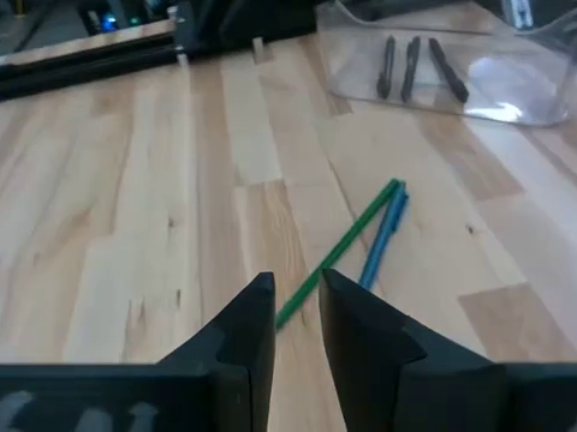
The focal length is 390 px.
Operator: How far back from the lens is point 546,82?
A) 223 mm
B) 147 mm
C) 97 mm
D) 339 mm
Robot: D
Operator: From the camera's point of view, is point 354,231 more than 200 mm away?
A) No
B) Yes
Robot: B
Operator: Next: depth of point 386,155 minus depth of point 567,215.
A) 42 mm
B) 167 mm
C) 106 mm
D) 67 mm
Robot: D
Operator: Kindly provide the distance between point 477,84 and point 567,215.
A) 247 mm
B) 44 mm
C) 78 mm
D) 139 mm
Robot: D
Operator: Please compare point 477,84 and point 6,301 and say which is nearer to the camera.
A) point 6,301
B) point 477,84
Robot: A
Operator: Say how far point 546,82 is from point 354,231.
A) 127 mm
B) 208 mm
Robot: B
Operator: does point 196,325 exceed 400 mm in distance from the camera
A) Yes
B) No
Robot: B
